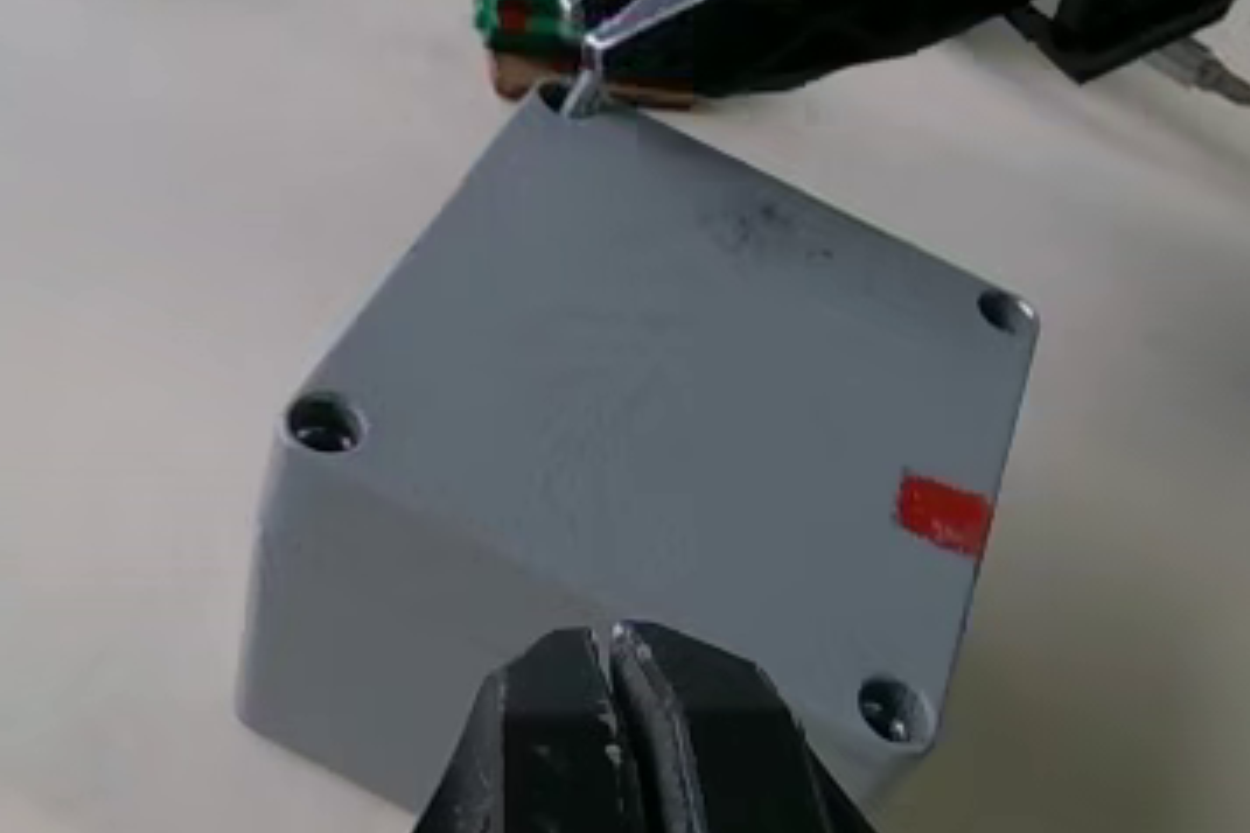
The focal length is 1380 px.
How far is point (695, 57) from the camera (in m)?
0.175
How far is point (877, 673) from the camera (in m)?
0.138
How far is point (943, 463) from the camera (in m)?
0.158
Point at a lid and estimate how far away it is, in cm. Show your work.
Pixel: (695, 386)
Edge pixels: (405, 259), (981, 547)
Size in the image = sqrt((981 - 405)^2 + (547 - 259)^2) = 644 px
True size: about 7.2 cm
Distance = focal length * true size / size in the image = 1380 * 7.2 / 644 = 15.4 cm
